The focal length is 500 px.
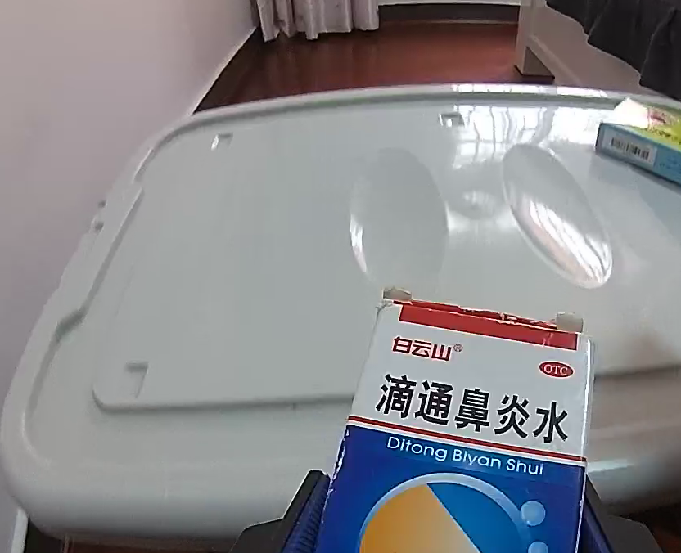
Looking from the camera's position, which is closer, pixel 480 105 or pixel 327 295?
pixel 327 295

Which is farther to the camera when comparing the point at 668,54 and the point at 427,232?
the point at 668,54

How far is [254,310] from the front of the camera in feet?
1.01

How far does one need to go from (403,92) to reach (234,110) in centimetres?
18.4

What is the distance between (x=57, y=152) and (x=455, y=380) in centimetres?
82.4

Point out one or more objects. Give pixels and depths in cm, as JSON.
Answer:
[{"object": "worktop", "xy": [248, 254], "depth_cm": 35.1}, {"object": "nasal-spray carton", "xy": [444, 548], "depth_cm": 8.5}]

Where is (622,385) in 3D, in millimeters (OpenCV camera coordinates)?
(148, 55, 231)

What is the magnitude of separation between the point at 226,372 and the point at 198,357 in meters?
0.02

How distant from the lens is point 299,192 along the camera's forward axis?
402 millimetres

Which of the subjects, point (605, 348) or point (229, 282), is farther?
point (229, 282)

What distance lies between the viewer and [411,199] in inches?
14.85

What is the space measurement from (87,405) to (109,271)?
125 millimetres

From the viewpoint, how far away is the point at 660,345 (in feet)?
0.81

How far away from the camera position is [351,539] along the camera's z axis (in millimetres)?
90

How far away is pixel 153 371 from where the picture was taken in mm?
283

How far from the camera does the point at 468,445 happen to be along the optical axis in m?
0.10

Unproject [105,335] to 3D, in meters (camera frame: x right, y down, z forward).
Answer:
(-0.161, 0.033, 0.313)

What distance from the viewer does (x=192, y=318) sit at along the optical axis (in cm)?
31.1
